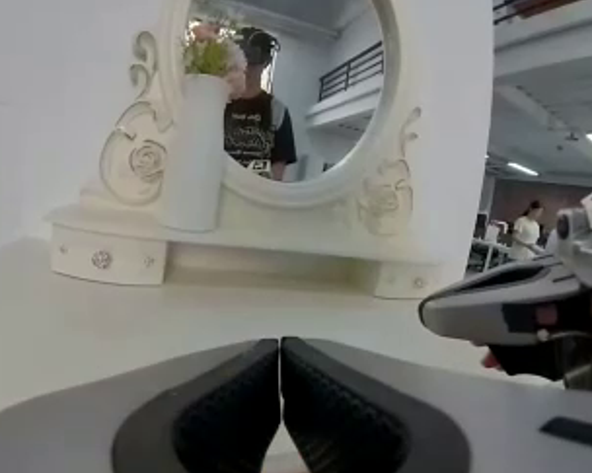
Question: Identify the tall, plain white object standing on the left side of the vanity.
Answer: A vase with flowers.

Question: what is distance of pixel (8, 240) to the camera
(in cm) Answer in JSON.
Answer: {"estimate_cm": 42.4}

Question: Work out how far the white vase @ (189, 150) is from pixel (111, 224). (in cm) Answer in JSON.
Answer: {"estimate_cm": 15.8}

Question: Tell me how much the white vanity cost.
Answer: Can't tell from the photo.

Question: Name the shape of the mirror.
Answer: Rounded, like an oval.

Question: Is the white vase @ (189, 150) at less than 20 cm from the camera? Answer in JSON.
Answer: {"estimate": false}

